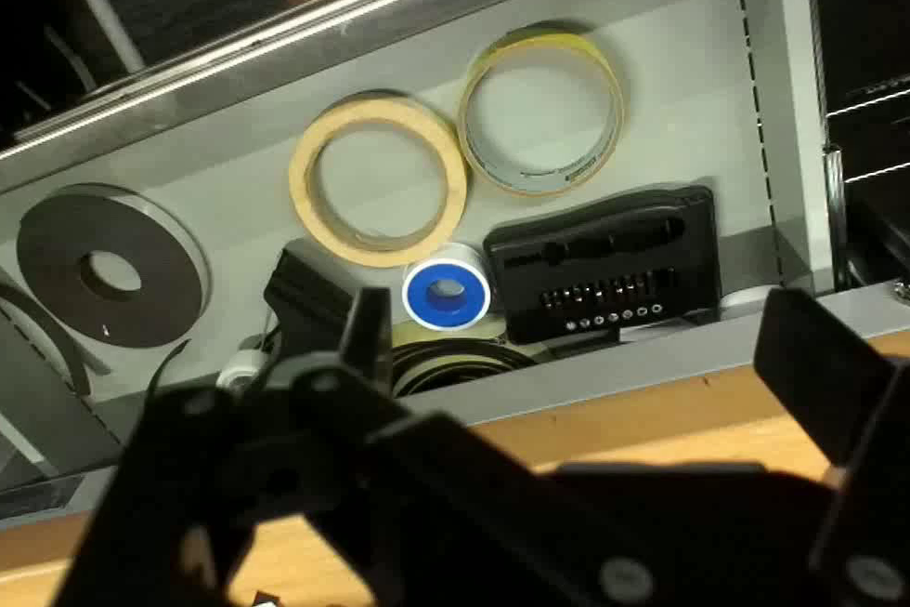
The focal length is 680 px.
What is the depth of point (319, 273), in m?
0.427
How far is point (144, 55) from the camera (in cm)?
120.6
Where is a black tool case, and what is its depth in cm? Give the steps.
Location: (601, 261)
Endpoints: (492, 296), (717, 239)
Size in the image = sqrt((717 - 492)^2 + (296 - 239)^2) = 232 px
Real size ≈ 13.2 cm
Depth = focal length * real size / size in the image = 680 * 13.2 / 232 = 38.7 cm
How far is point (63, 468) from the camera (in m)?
0.474
